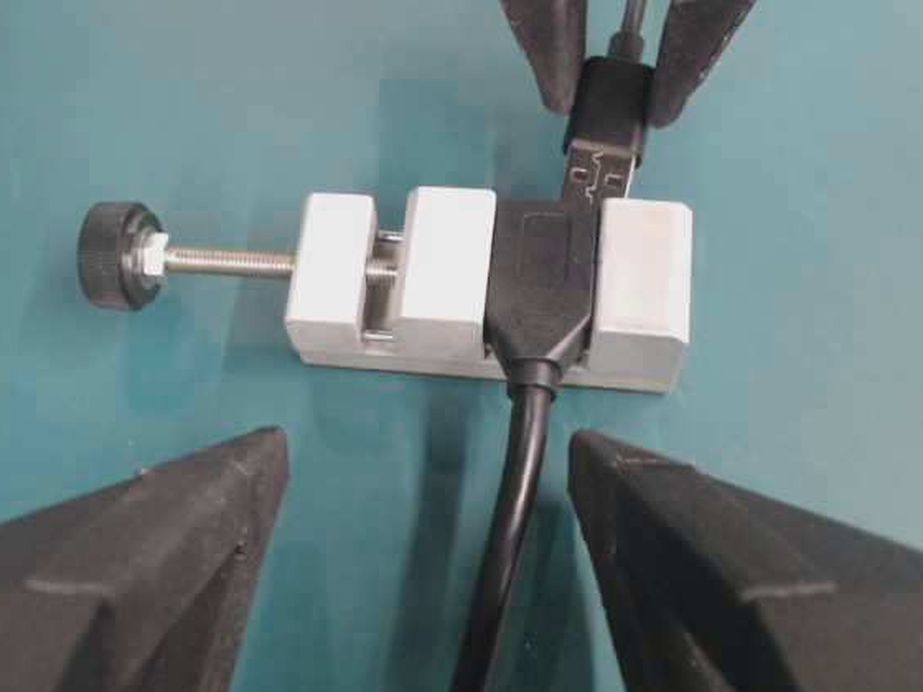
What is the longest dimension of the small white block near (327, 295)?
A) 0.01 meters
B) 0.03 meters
B)

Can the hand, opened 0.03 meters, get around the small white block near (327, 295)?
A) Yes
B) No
A)

